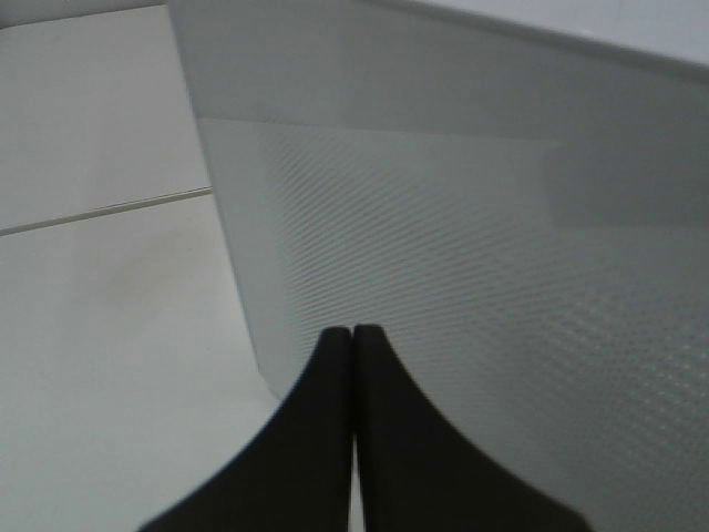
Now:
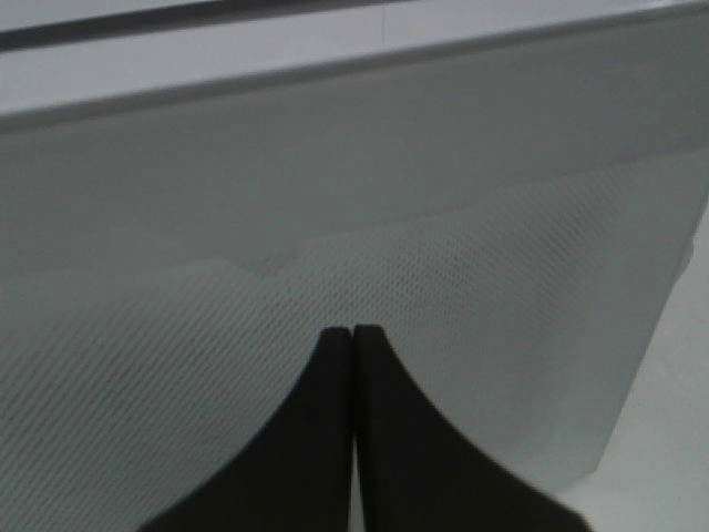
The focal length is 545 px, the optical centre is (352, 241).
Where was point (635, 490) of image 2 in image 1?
out of view
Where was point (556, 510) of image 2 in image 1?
on the gripper
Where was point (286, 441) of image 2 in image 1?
on the gripper
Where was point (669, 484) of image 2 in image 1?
out of view
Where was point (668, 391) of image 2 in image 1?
out of view
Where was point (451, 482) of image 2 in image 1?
on the gripper
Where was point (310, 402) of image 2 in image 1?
on the gripper
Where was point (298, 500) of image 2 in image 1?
on the gripper
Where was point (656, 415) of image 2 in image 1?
out of view
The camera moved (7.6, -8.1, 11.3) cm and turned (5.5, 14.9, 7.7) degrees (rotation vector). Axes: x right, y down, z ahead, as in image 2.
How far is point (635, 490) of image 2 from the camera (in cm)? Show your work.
Same point in image 1: out of view, so can't triangulate
Depth ≈ 30.7 cm
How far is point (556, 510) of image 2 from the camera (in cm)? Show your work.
Same point in image 1: it moves with the camera, so can't triangulate
Depth ≈ 5.8 cm
